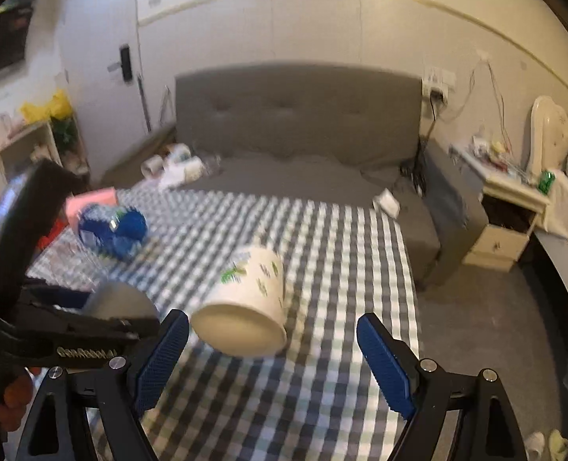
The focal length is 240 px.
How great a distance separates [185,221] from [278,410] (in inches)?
11.25

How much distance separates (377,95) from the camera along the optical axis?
0.857m

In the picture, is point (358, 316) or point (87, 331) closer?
point (87, 331)

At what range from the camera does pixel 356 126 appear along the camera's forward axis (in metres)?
0.938

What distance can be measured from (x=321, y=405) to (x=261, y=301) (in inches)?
3.85

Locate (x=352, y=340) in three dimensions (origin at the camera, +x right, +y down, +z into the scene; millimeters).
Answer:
(63, 98, 198)

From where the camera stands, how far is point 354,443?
12.3cm

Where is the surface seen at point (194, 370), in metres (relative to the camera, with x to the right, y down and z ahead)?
(-0.076, 0.119, 0.173)

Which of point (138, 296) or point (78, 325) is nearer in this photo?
point (78, 325)

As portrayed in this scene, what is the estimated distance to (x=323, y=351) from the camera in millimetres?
191

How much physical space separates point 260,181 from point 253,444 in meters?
0.842

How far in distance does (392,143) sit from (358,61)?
408 millimetres

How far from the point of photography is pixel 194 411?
0.143 meters

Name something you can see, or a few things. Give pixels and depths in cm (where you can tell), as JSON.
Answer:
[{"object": "bedside cabinet", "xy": [510, 215]}, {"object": "paper cup", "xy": [246, 302], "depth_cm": 15.4}]

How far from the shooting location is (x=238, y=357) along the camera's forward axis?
18.6 cm

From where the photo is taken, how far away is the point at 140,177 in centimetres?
96.7

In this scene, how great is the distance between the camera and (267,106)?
3.233 ft

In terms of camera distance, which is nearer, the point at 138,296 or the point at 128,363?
the point at 128,363
